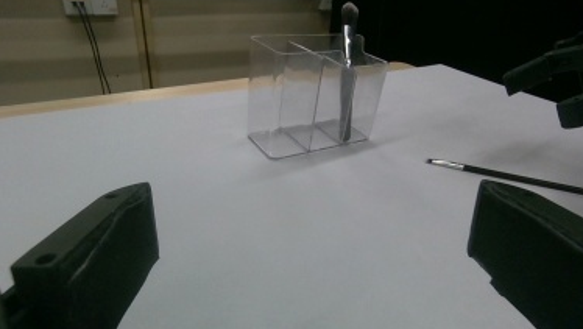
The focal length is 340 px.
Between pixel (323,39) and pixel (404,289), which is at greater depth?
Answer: Pixel (323,39).
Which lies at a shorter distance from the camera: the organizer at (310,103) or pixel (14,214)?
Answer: Pixel (14,214).
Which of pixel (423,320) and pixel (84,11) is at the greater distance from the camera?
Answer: Pixel (84,11).
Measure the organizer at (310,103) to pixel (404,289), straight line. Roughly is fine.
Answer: 173mm.
